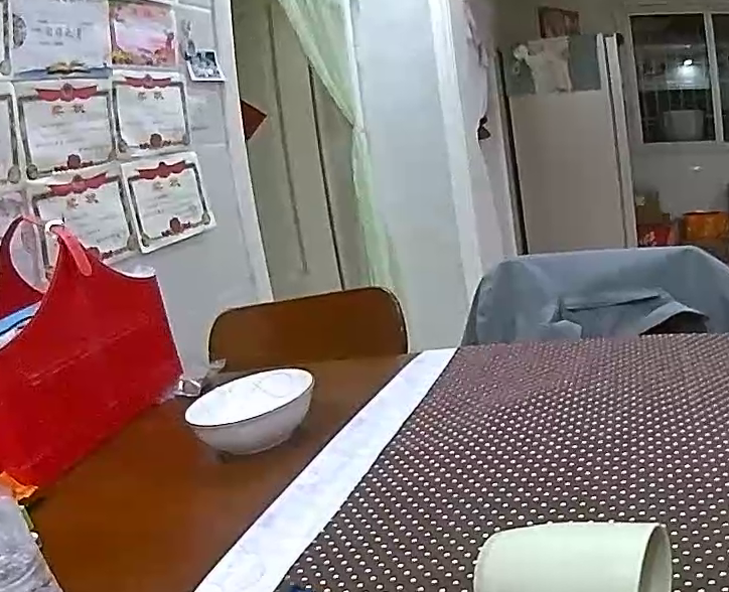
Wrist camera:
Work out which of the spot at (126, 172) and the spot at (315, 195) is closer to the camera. Looks like the spot at (126, 172).
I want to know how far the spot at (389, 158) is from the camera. Maybe 257 cm.
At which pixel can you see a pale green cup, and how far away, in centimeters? (575, 587), 28 cm
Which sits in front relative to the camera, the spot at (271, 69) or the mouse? I can't answer that: there isn't a mouse in the photo.
